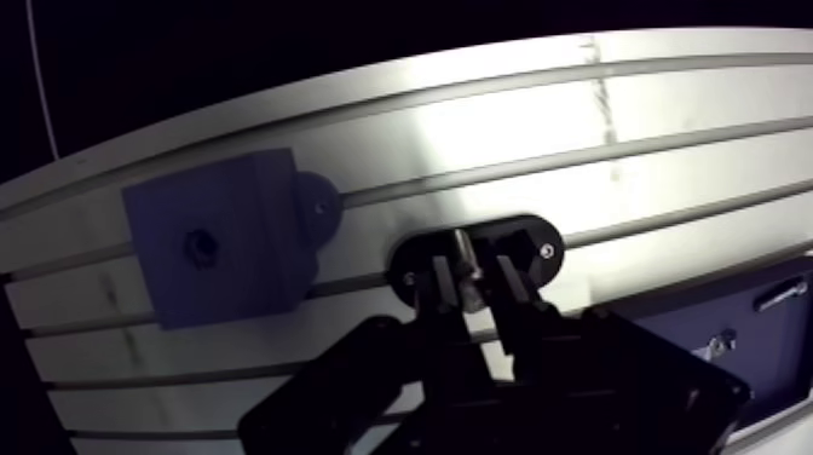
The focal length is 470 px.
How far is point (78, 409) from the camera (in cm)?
31.1
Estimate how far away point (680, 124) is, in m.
0.25
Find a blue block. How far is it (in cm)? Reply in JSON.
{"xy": [248, 200], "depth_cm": 19.8}
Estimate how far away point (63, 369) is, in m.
0.30
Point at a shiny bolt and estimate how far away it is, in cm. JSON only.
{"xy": [463, 257], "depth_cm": 18.6}
